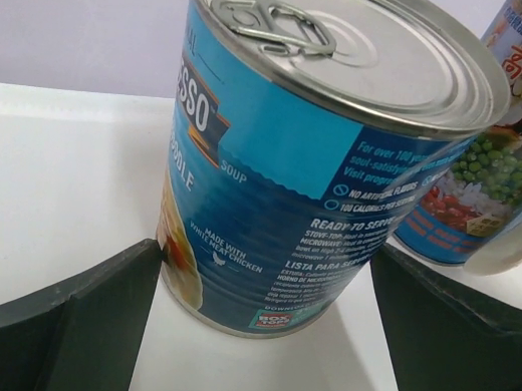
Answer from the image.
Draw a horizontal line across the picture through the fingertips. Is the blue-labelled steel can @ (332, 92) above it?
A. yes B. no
A
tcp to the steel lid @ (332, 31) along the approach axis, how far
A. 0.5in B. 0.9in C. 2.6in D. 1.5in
A
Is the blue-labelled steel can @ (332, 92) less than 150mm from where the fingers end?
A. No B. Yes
B
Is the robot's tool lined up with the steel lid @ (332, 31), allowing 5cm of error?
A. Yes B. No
B
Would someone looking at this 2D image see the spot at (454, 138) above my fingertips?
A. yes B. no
A
